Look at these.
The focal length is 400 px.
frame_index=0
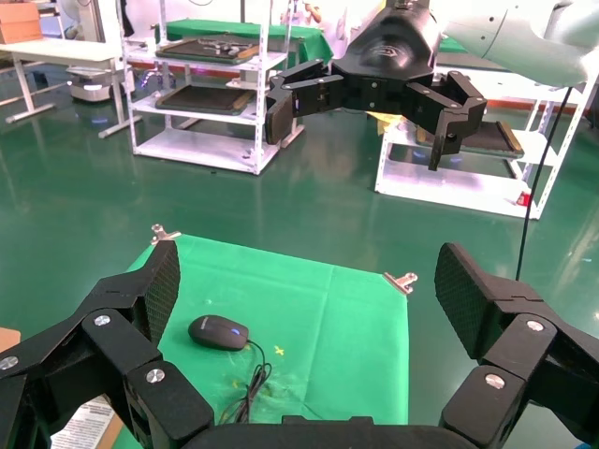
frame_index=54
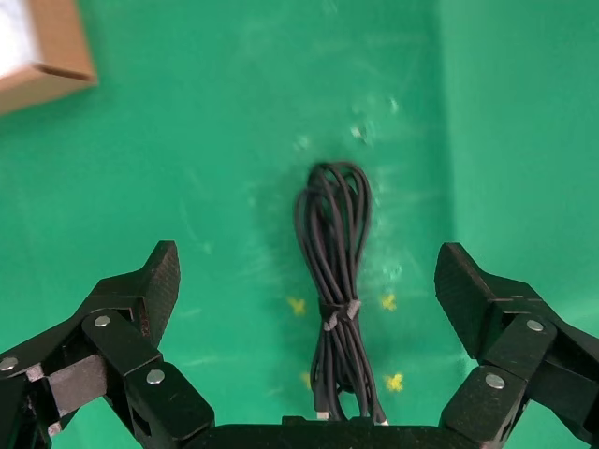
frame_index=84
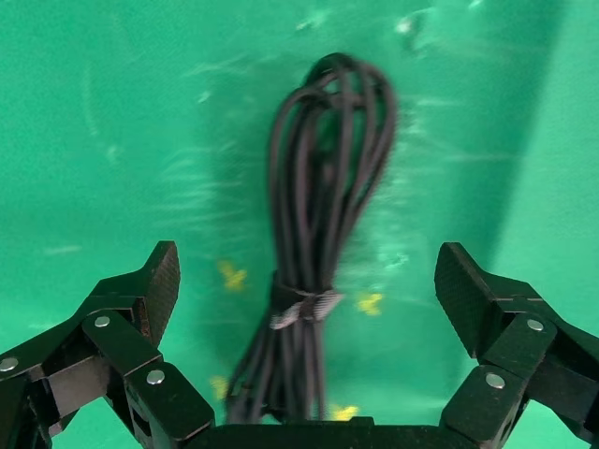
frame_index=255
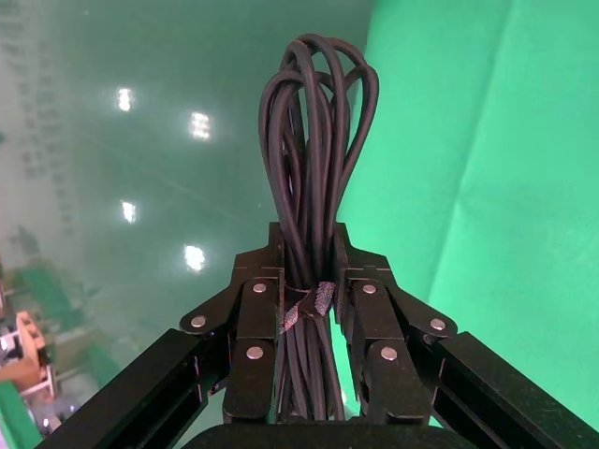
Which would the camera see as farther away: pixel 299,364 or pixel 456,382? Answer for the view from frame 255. Pixel 299,364.
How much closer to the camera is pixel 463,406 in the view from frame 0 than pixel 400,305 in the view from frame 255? 36 mm.
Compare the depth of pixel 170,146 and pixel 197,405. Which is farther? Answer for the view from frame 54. Pixel 170,146.
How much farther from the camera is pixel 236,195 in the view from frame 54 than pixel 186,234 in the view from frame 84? 34 mm.
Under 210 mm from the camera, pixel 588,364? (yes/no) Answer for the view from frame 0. Yes.
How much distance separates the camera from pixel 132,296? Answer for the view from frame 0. 117 mm.
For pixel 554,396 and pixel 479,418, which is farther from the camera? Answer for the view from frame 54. Pixel 554,396.
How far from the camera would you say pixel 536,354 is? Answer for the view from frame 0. 98 mm.
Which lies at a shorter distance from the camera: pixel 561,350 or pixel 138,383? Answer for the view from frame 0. Pixel 138,383.
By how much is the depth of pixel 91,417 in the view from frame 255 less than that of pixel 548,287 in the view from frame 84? 142 mm.
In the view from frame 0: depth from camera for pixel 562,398 105 mm.
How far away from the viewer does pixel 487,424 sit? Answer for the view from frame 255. 91 mm.
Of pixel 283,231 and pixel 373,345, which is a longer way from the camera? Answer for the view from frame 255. Pixel 283,231.
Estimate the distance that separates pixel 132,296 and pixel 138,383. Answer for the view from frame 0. 39 mm.
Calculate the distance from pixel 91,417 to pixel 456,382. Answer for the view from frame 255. 81 mm.
